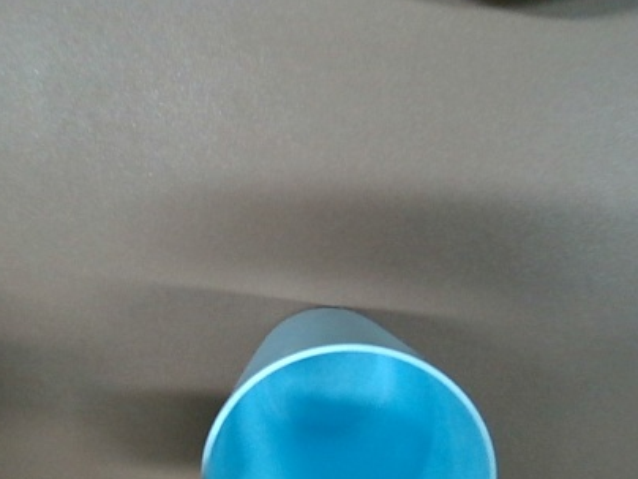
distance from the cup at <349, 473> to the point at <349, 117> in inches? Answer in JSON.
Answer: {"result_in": 5.0}
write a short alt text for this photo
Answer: a blue cup on a plain grayish-brown surface, partly cut off by the bottom of the frame.
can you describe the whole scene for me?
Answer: a blue cup with a pale rim sits at the bottom of the view, with part of it out of frame. the rest is mostly a bare grayish-brown surface with soft shadows across it. a dark shape just peeks in at the top edge towards the right, but there's too little of it to tell what it is.
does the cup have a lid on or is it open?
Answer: it's open, with no lid on it.
